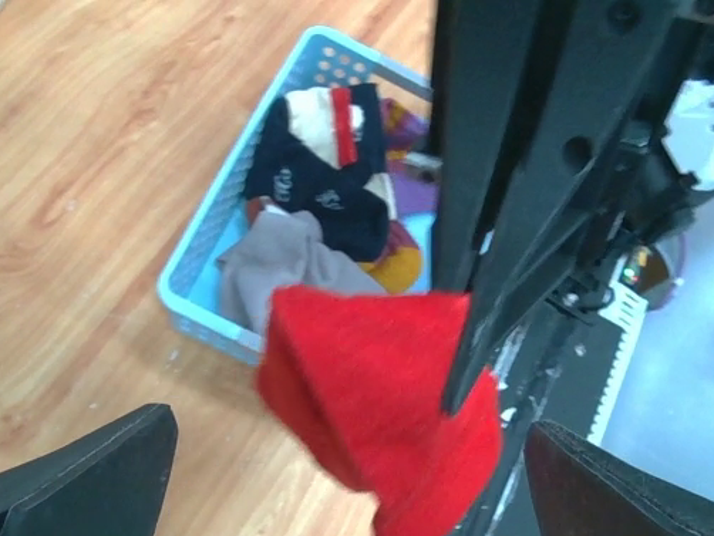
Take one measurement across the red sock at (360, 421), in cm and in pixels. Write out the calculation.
Actual size ≈ 7.5 cm
Edge pixels: (280, 418), (499, 427)
Size in the image = √((499 - 280)² + (427 - 418)²) = 219 px
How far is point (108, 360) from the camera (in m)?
0.47
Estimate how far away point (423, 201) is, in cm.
57.8
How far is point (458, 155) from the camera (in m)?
0.17
